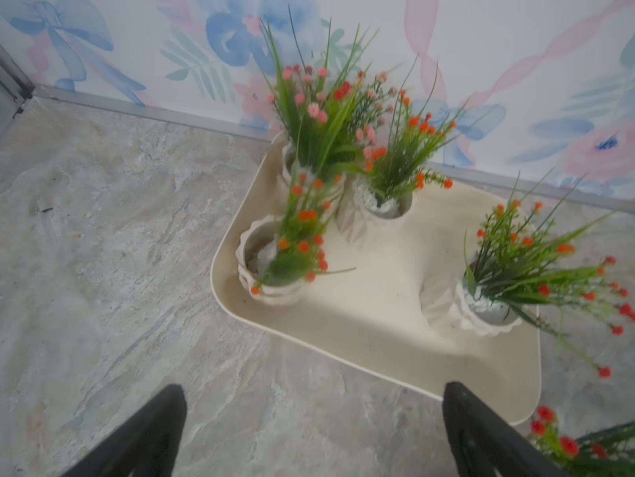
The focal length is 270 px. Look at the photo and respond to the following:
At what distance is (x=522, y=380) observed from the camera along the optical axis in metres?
0.301

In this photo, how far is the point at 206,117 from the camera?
0.455m

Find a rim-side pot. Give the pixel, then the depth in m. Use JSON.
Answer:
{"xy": [268, 268], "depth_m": 0.278}

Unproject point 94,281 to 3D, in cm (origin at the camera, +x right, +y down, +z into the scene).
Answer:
(-27.2, 4.9, 32.1)

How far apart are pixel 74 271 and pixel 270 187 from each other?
10.12 inches

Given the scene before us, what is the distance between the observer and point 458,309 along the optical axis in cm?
30.3

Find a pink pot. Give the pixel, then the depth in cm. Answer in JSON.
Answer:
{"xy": [289, 161], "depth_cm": 33.6}

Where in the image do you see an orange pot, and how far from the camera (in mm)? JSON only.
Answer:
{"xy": [381, 208], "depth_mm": 336}

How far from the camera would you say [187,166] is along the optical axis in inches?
15.80

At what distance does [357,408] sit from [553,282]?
23.7 cm

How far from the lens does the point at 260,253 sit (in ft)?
0.994

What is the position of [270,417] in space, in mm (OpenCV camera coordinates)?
(-52, 188, 296)

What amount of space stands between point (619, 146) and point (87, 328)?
0.780 m

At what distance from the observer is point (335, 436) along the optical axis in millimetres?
299

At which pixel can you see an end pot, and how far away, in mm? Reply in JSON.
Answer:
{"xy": [482, 316], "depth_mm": 309}

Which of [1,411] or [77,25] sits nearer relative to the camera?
[1,411]

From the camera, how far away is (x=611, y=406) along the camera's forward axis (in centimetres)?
35.9

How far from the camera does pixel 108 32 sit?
0.356 m

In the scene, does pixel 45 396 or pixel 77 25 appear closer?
pixel 45 396

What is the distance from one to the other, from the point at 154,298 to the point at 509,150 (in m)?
0.576

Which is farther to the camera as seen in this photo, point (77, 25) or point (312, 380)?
point (77, 25)
